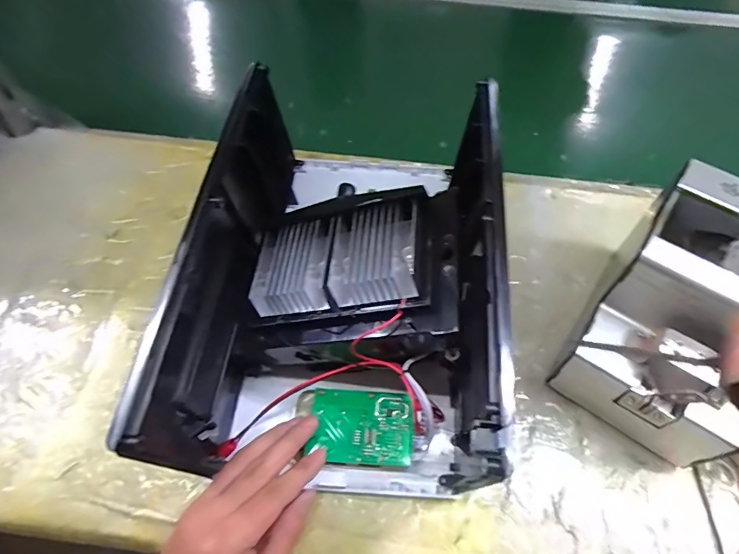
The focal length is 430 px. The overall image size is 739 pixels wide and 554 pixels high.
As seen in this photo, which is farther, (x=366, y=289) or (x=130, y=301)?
(x=130, y=301)

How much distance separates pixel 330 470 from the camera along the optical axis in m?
0.338

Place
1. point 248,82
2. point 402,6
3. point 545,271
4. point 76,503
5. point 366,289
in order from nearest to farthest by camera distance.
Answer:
point 366,289
point 76,503
point 248,82
point 545,271
point 402,6

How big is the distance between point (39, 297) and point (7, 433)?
125 mm

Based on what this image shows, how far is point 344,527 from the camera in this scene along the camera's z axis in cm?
33.5

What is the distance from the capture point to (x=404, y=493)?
33.3 centimetres

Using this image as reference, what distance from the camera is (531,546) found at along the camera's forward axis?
0.315 meters

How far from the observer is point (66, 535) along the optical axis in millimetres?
340

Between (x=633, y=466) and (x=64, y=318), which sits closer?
(x=633, y=466)

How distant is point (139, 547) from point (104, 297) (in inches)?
8.88

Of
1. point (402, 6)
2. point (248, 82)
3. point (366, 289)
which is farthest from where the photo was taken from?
point (402, 6)

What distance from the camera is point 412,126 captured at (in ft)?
3.976

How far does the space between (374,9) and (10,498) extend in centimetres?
93.3

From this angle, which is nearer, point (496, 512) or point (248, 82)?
point (496, 512)

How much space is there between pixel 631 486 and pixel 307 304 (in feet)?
0.981

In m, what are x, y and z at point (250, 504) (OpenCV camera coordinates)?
(-0.076, 0.150, 0.292)

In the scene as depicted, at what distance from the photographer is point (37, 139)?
0.530 meters

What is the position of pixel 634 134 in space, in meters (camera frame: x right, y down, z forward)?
(0.543, -0.292, 0.829)

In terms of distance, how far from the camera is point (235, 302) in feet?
1.210

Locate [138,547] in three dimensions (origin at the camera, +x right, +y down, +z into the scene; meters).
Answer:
(-0.168, 0.200, 0.336)

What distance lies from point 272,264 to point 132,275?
6.93 inches

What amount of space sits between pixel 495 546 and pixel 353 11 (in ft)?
3.062

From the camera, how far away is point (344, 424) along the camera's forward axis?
356 millimetres
